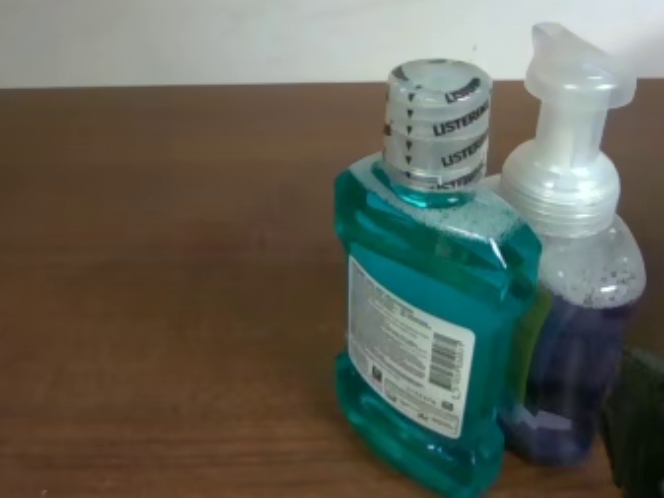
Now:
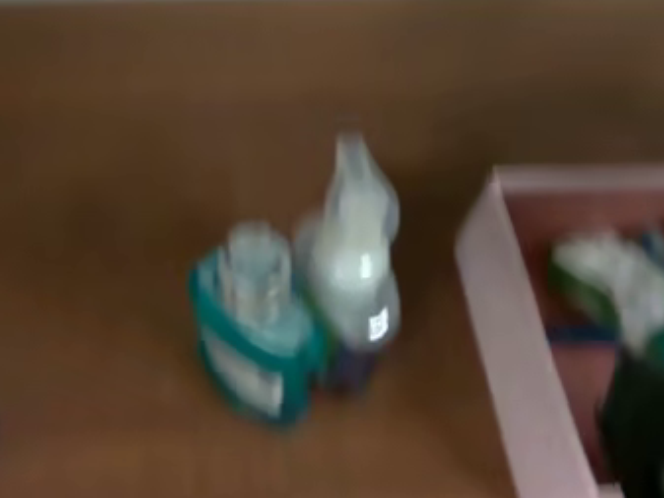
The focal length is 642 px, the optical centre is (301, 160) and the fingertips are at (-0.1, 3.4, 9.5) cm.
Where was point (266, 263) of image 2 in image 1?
[457, 83]
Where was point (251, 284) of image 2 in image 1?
[436, 107]
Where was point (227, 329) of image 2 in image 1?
[390, 230]
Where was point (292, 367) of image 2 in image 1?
[492, 282]
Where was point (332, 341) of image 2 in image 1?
[545, 295]
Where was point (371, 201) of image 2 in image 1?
[594, 85]
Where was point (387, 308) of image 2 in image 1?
[626, 260]
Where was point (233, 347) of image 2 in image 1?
[395, 267]
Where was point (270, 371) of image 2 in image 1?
[453, 324]
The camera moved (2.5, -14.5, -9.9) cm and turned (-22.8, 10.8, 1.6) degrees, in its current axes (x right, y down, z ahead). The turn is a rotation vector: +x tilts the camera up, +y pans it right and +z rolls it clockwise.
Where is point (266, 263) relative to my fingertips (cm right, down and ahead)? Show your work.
Match in image 1: (457, 83)
Lens distortion: small
With the camera's turn undone = (457, 83) rotated by (22.8, -10.8, -1.6) degrees = (338, -202)
Disparity in y = -202 - 263 = -465 px
Pixels from centre = -202 - 160 = -362 px
Depth = (focal length * move down - pixels from centre * move ahead) / disparity = (642 * (-14.5) - (-362) * (-9.9)) / (-465) = (-9309 - 3583.8) / (-465) = -12892.8 / (-465) = 27.7 cm
Right of the camera = (x - centre x) * depth / focal length = (266 - 301) * 27.7 / 642 = -1.5 cm
Down from the camera = (y - centre y) * depth / focal length = (263 - 160) * 27.7 / 642 = 4.4 cm
From the fingertips = (right, down, depth) - fingertips = (-1.5, 4.4, 27.7) - (-0.1, 3.4, 9.5) = (-1.4, 1.0, 18.2) cm
Would the fingertips close on that exact spot? no
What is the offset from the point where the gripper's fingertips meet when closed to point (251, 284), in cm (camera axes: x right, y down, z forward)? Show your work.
Match in image 1: (436, 107)
Lens distortion: small
With the camera's turn undone = (436, 107) rotated by (22.8, -10.8, -1.6) degrees = (315, -173)
Disparity in y = -173 - 284 = -457 px
Pixels from centre = -173 - 160 = -333 px
Depth = (focal length * move down - pixels from centre * move ahead) / disparity = (642 * (-14.5) - (-333) * (-9.9)) / (-457) = (-9309 - 3296.7) / (-457) = -12605.7 / (-457) = 27.6 cm
Right of the camera = (x - centre x) * depth / focal length = (251 - 301) * 27.6 / 642 = -2.1 cm
Down from the camera = (y - centre y) * depth / focal length = (284 - 160) * 27.6 / 642 = 5.3 cm
From the fingertips = (right, down, depth) - fingertips = (-2.1, 5.3, 27.6) - (-0.1, 3.4, 9.5) = (-2.0, 1.9, 18.1) cm
Would the fingertips close on that exact spot? no
